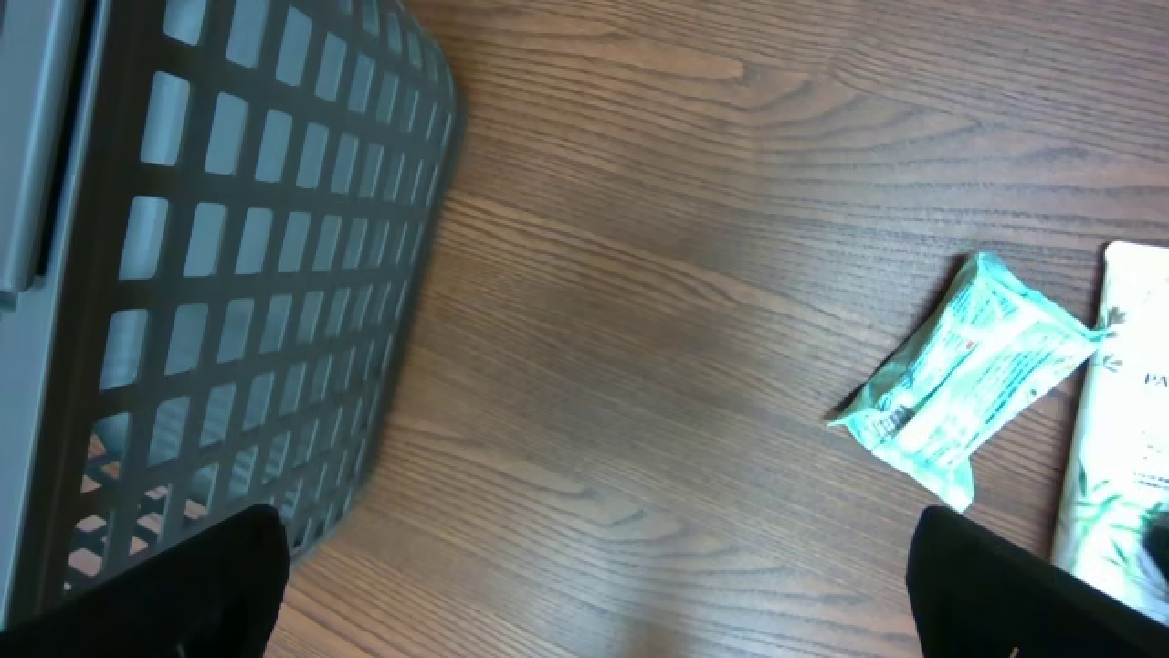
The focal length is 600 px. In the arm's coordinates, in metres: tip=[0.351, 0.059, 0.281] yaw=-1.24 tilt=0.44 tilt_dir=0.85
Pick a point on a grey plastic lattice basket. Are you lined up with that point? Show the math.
Grey plastic lattice basket: at (249, 147)
Where the gripper would land: (688, 349)
Gap right in the picture ≈ -0.141 m
Gap up in the picture ≈ 0.088 m
Picture right, in the arm's axes = (cos(yaw), sin(yaw)) = (cos(-1.24), sin(-1.24)) = (0.325, -0.946)
Picture up, in the arm's axes = (-sin(yaw), cos(yaw)) = (0.946, 0.325)
Move = gap right × picture right + gap up × picture up = -0.141 × (0.325, -0.946) + 0.088 × (0.946, 0.325) = (0.037, 0.162) m
Goal = tip + move = (0.351, 0.059) + (0.037, 0.162) = (0.388, 0.221) m
Distance to move = √(0.037² + 0.162²) = 0.166 m
Lined up (within 0.02 m)? 0.166 ≥ 0.02, so no
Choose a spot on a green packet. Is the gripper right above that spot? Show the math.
Green packet: at (1000, 344)
Where the gripper would land: (688, 349)
Gap right in the picture ≈ 0.165 m
Gap up in the picture ≈ 0.011 m
Picture right, in the arm's axes = (cos(yaw), sin(yaw)) = (cos(-1.24), sin(-1.24)) = (0.325, -0.946)
Picture up, in the arm's axes = (-sin(yaw), cos(yaw)) = (0.946, 0.325)
Move = gap right × picture right + gap up × picture up = 0.165 × (0.325, -0.946) + 0.011 × (0.946, 0.325) = (0.064, -0.153) m
Goal = tip + move = (0.351, 0.059) + (0.064, -0.153) = (0.415, -0.094) m
Distance to move = √(0.064² + (-0.153)²) = 0.166 m
Lined up (within 0.02 m)? 0.166 ≥ 0.02, so no
